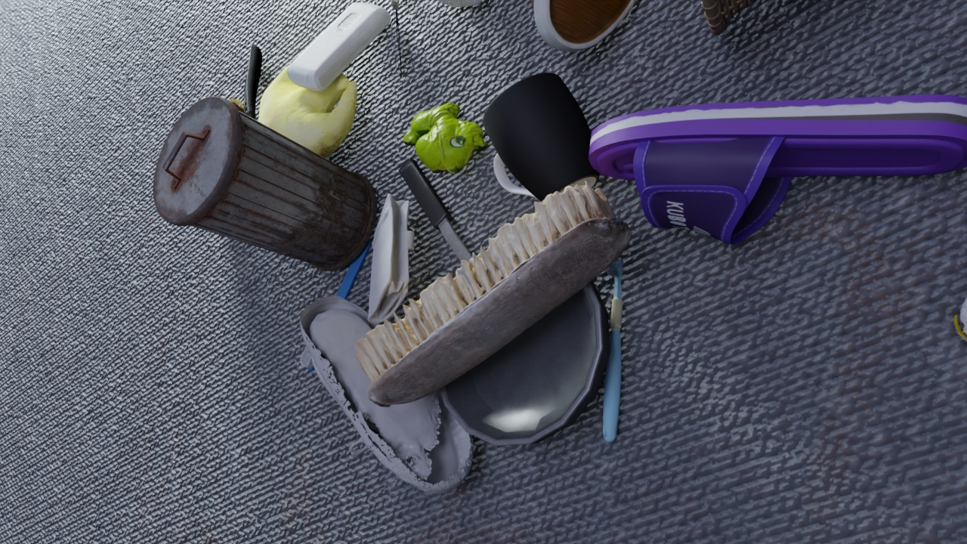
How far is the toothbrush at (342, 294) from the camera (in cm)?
78.6
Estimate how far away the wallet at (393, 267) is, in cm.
71.3
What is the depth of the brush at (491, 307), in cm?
57.2
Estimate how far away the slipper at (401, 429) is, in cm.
68.6
